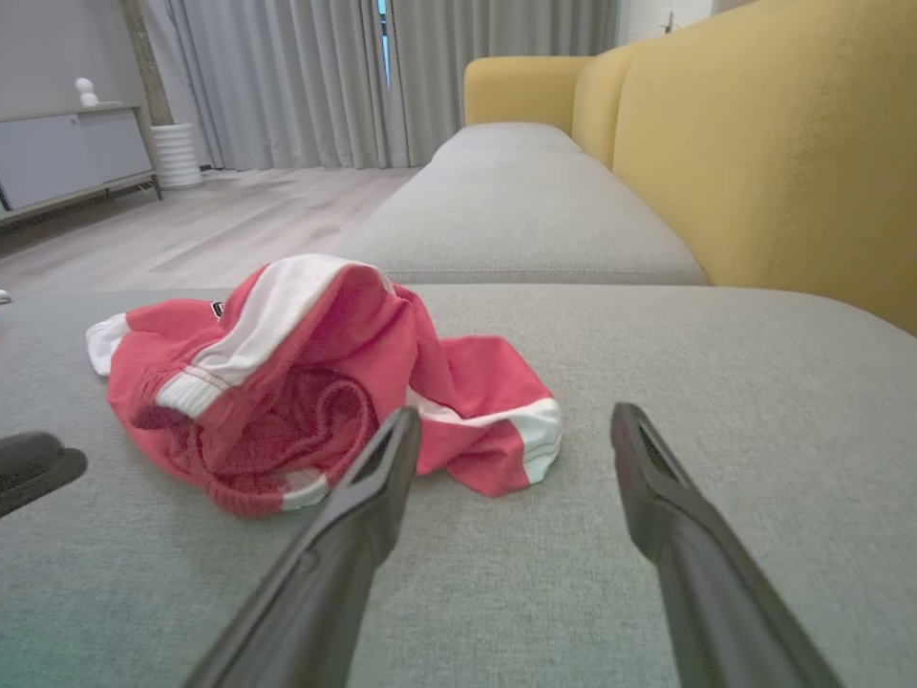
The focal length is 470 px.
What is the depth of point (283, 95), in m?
3.238
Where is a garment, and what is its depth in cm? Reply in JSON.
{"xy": [260, 380], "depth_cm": 17.8}
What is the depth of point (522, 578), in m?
0.194
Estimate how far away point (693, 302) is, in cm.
43.1
